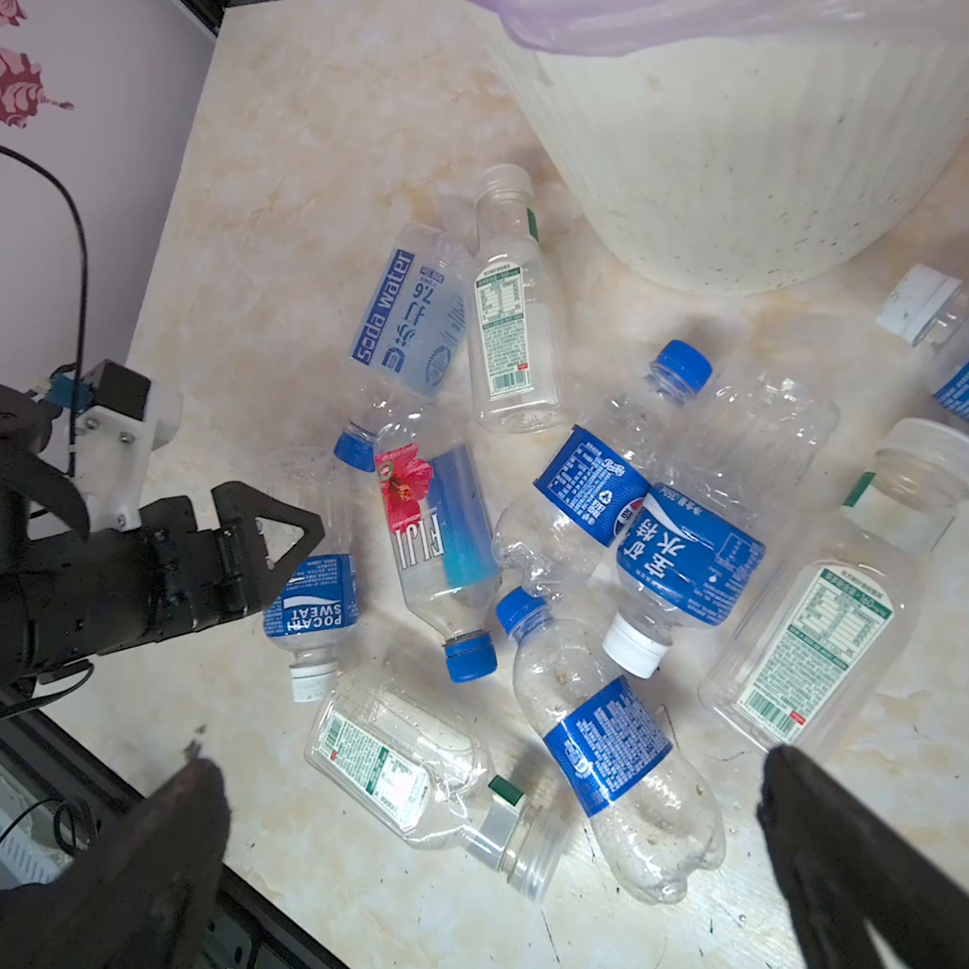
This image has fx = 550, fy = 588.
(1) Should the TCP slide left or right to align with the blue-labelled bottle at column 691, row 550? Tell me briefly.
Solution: For the blue-labelled bottle at column 691, row 550, it's right.
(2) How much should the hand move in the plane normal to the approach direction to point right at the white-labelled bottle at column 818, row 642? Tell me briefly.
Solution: You'd move 14.7 cm to the right and 8.7 cm down.
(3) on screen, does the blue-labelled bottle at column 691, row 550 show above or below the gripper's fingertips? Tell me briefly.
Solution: In the picture, the blue-labelled bottle at column 691, row 550 is above the gripper's fingertips.
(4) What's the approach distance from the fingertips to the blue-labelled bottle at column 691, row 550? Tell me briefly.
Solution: It's 15.9 cm.
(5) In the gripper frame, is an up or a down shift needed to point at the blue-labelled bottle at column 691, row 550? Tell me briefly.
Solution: Move down.
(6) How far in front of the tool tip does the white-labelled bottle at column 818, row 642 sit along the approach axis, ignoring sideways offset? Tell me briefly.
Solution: 12.1 cm along the approach axis.
